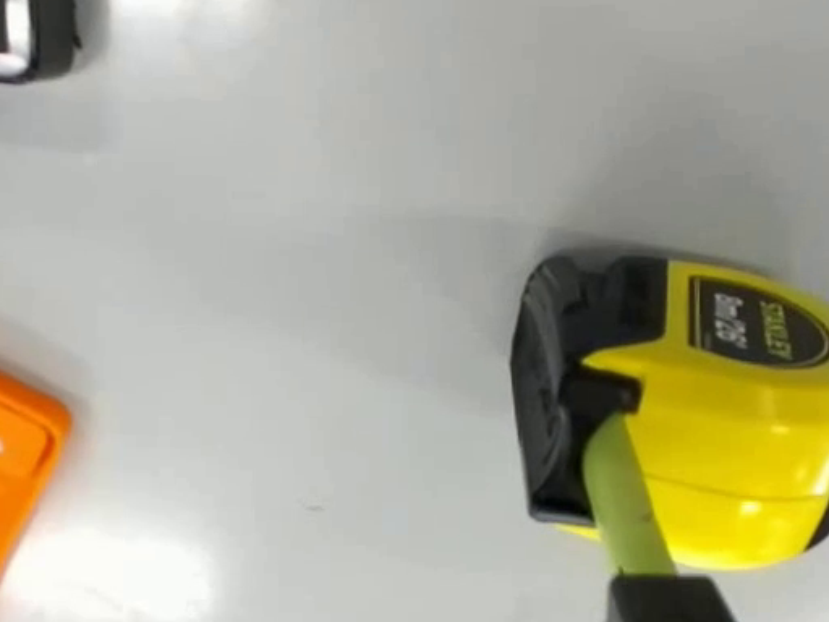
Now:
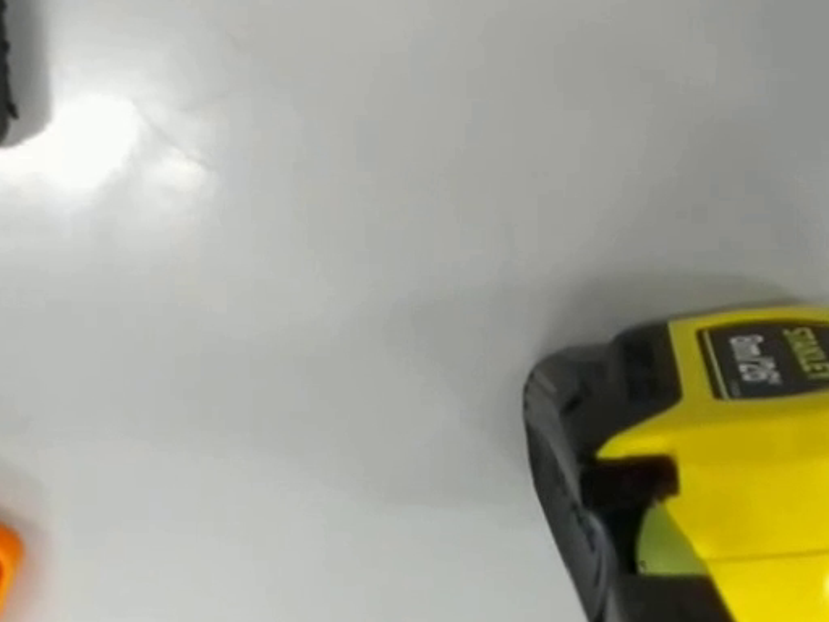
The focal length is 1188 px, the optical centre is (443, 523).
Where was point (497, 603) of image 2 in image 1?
[476, 495]
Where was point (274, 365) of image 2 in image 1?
[294, 278]
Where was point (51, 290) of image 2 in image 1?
[103, 200]
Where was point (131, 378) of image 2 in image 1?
[170, 281]
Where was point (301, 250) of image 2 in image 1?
[324, 180]
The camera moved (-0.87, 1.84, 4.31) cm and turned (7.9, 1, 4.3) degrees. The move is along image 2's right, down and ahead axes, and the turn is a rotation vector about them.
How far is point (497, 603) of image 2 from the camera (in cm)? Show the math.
Match in image 1: (476, 495)
Lens distortion: small
With the camera's turn undone = (476, 495) rotated by (-7.9, -1, -4.3) degrees = (459, 658)
Shift in y = 658 − 603 = 55 px
Pixels from centre = 658 − 523 = 135 px
Depth = (focal length × move down − pixels from centre × move ahead) / shift = (1188 × 1.84 − 135 × 4.31) / 55 = (2185.92 − 581.85) / 55 = 1604.07 / 55 = 29.2 cm
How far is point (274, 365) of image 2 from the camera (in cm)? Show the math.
Match in image 1: (294, 278)
Lens distortion: small
With the camera's turn undone = (294, 278) rotated by (-7.9, -1, -4.3) degrees = (264, 457)
Shift in y = 457 − 365 = 92 px
Pixels from centre = 457 − 523 = -66 px
Depth = (focal length × move down − pixels from centre × move ahead) / shift = (1188 × 1.84 − (-66) × 4.31) / 92 = (2185.92 − (-284.46)) / 92 = 2470.38 / 92 = 26.9 cm
